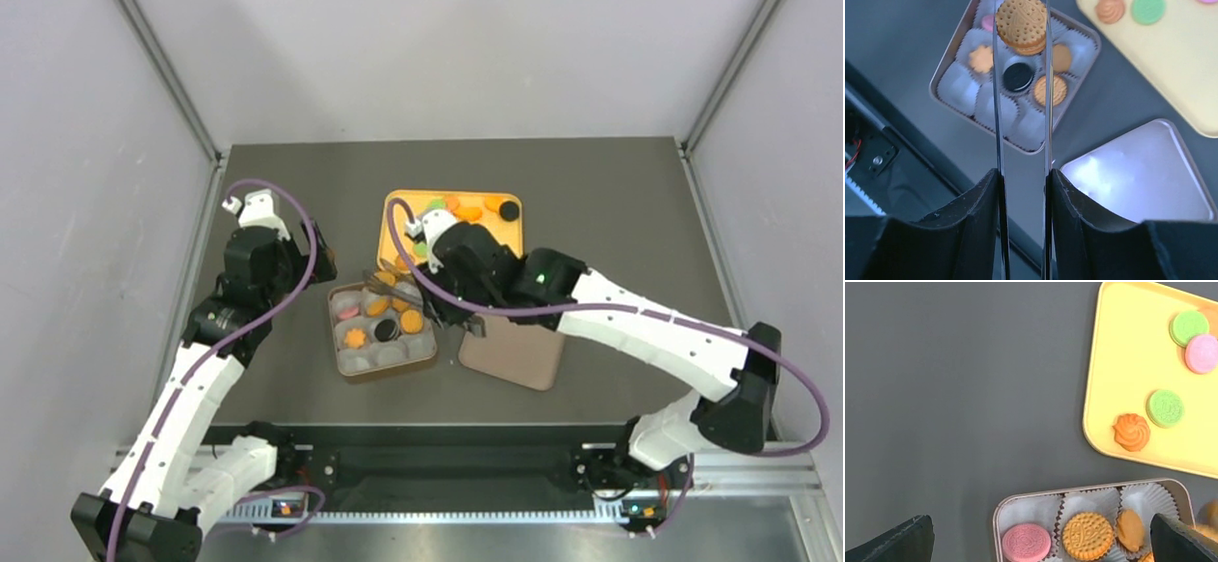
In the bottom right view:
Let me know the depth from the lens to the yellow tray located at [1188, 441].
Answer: about 0.426 m
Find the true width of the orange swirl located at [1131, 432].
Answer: about 0.039 m
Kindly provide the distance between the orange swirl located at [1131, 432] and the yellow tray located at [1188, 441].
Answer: about 0.078 m
